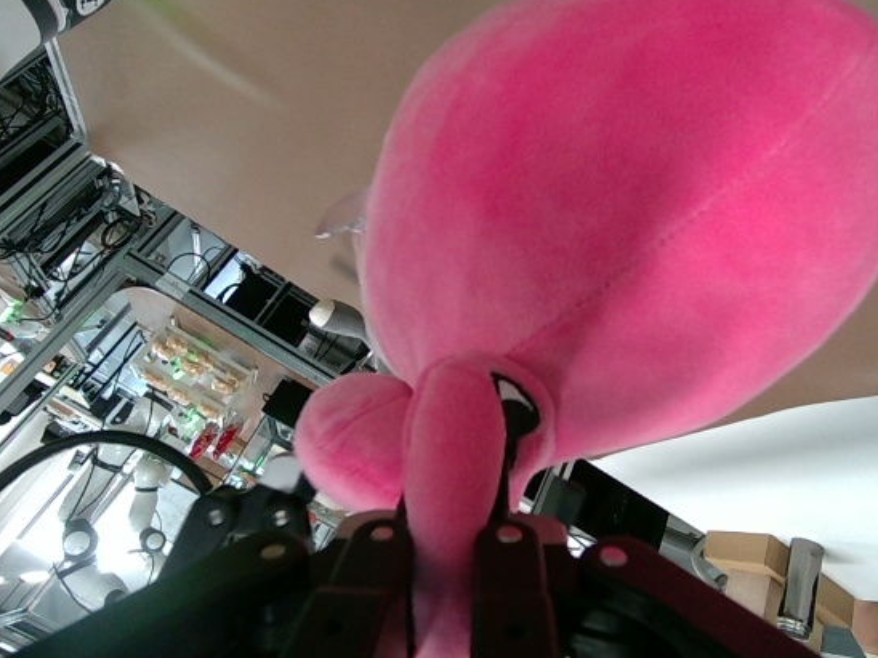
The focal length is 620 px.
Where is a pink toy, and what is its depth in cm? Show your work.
Pixel: (646, 181)
Opposite edges: (311, 476), (848, 5)
Size in pixels = √((848 − 311)² + (476 − 5)²) = 714 px
Physical size ≈ 19.6 cm
Depth = focal length × physical size / size in pixels = 620 × 19.6 / 714 = 17.0 cm
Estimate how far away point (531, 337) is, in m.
0.157
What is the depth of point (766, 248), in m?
0.164
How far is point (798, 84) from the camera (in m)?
0.163
